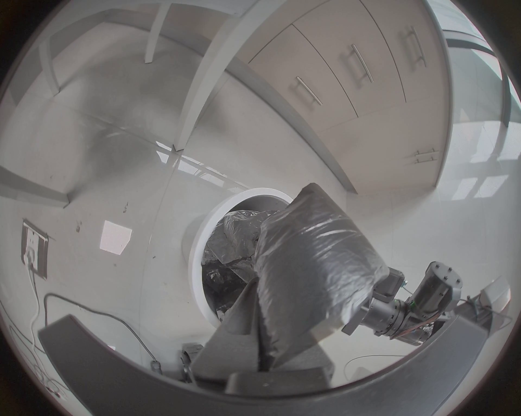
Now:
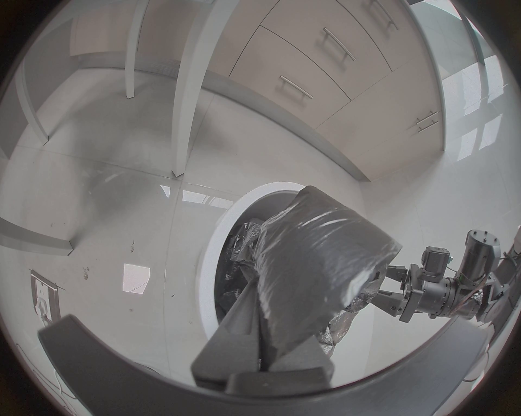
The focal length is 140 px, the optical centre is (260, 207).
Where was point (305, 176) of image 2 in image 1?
[297, 175]
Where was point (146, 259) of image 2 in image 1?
[135, 221]
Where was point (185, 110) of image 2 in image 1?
[198, 99]
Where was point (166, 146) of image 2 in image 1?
[172, 120]
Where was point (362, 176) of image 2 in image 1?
[351, 187]
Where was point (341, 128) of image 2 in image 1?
[342, 139]
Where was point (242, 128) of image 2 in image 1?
[248, 116]
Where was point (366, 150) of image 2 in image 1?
[360, 165]
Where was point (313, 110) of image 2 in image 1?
[320, 115]
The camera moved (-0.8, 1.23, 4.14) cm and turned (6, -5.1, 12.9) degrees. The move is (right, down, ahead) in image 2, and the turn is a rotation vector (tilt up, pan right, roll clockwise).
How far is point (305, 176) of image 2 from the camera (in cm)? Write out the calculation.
In image 1: (297, 175)
Lens distortion: small
With the camera's turn undone = (297, 175) rotated by (-6, 5.1, -12.9) degrees = (303, 181)
Disparity in y = 181 − 176 = 5 px, too small to triangulate
Depth by eye ≈ 62.8 cm
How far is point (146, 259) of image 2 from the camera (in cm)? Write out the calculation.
In image 1: (135, 221)
Lens distortion: too large to triangulate
Depth by eye ≈ 23.7 cm
